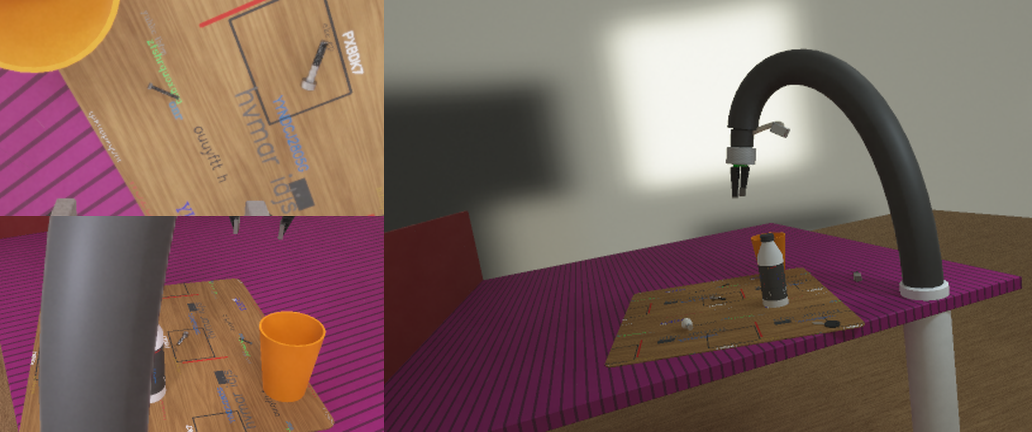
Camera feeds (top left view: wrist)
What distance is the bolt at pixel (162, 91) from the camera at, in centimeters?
Its depth is about 40.0 centimeters.

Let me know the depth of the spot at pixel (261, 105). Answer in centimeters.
About 41.7 centimeters.

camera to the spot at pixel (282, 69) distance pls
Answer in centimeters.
The spot at pixel (282, 69) sits about 40.5 centimeters away.

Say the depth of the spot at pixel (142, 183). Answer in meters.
The spot at pixel (142, 183) sits about 0.443 meters away.

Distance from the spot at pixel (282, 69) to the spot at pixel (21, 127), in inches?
Approximately 8.1 inches.

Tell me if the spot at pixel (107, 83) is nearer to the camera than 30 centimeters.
no

